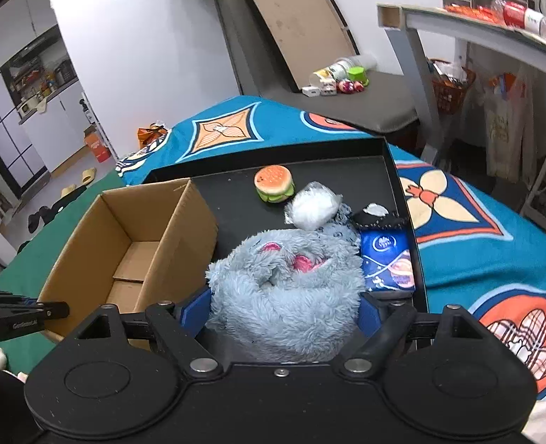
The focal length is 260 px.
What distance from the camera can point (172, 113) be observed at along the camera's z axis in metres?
1.44

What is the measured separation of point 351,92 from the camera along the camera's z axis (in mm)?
651

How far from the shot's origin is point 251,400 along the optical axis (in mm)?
45

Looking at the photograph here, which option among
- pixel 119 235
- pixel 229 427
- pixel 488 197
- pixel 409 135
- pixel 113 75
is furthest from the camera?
pixel 113 75

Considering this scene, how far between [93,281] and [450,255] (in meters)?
0.45

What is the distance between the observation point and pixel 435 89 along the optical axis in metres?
0.45

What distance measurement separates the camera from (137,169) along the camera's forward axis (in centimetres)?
54.6

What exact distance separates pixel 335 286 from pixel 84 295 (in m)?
0.32

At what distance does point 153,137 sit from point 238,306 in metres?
1.43

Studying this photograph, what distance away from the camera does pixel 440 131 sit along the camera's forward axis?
54.6 cm

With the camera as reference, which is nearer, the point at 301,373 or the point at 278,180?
the point at 301,373

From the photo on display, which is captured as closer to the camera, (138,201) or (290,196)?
(138,201)

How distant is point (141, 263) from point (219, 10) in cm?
163.4

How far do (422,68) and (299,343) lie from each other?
0.48m

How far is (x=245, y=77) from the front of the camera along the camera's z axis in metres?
1.52

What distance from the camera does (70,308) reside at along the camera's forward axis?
243 mm

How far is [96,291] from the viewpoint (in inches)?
11.46

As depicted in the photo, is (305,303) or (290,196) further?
(290,196)

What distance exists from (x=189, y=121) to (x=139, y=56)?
98.3cm

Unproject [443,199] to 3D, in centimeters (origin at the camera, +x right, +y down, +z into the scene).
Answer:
(22.3, -3.1, 29.2)

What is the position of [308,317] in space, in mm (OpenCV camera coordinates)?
(14, 40, 104)

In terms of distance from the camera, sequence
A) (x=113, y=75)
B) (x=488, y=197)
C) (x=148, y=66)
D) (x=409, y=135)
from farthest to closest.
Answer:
(x=148, y=66), (x=113, y=75), (x=409, y=135), (x=488, y=197)

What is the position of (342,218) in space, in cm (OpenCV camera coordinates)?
(8.1, -0.4, 29.9)
